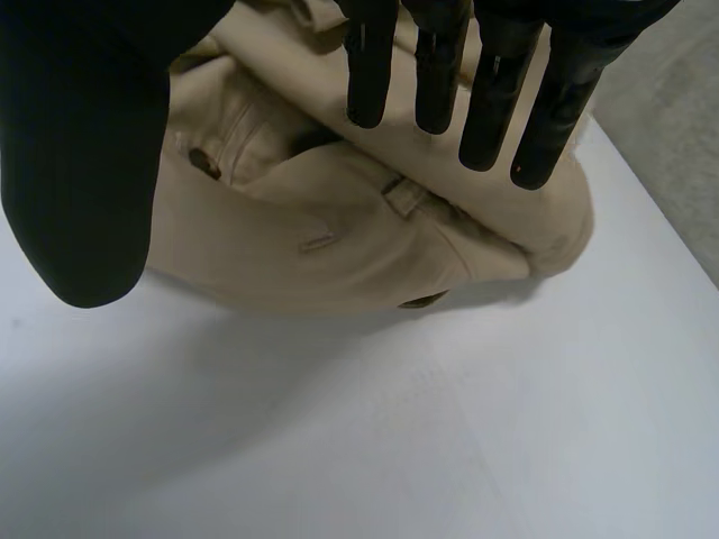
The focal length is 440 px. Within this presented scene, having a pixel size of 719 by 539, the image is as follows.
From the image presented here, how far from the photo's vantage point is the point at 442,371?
24.6 cm

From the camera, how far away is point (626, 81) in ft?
2.08

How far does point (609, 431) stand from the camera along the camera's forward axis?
298mm

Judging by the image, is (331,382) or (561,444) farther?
(561,444)

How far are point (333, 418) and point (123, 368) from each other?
8.9 centimetres

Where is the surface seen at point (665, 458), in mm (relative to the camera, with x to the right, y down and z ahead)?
(226, 141, 319)

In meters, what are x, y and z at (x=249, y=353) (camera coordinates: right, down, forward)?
(-0.046, 0.038, 0.193)

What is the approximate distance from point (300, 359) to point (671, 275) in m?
0.50

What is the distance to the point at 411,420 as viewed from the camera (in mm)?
218

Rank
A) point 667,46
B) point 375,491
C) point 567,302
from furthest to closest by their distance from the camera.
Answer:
1. point 667,46
2. point 567,302
3. point 375,491

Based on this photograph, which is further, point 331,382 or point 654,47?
point 654,47

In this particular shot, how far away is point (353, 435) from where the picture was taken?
19.9 cm

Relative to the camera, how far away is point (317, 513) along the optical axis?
17.4cm

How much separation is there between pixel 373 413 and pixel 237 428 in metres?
0.07

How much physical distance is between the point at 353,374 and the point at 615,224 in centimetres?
42.3

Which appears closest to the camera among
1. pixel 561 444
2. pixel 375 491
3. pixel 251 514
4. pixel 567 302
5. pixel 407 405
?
pixel 251 514

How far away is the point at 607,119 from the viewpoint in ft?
2.17

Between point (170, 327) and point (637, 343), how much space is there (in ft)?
1.25

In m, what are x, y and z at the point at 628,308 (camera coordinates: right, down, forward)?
(0.253, 0.039, 0.407)

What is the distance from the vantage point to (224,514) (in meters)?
0.16

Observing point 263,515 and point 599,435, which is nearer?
point 263,515

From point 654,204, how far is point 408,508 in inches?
23.99

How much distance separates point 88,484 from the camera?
142mm
